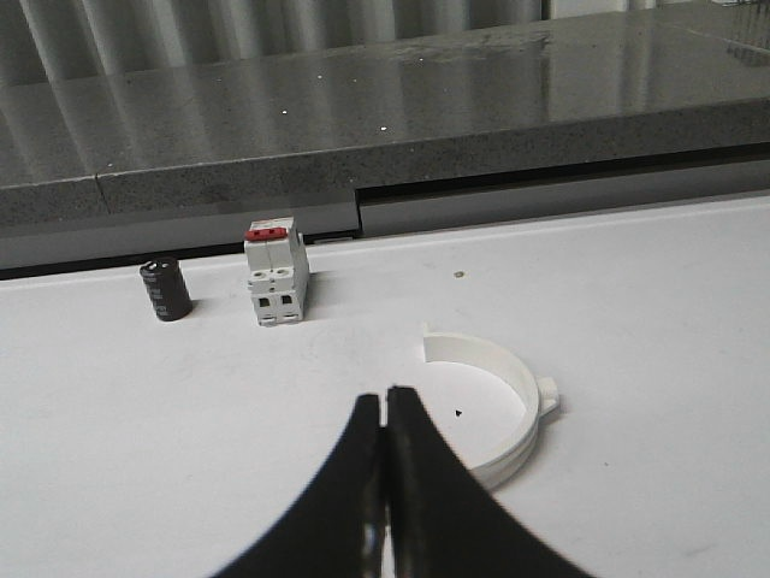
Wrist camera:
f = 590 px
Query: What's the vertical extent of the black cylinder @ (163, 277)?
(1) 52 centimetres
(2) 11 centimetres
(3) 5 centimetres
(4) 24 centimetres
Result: 3
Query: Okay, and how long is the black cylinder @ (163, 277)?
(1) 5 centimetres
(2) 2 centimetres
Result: 1
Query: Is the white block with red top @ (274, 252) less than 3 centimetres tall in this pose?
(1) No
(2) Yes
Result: 1
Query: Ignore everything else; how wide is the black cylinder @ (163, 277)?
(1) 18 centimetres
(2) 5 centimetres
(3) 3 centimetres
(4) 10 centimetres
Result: 3
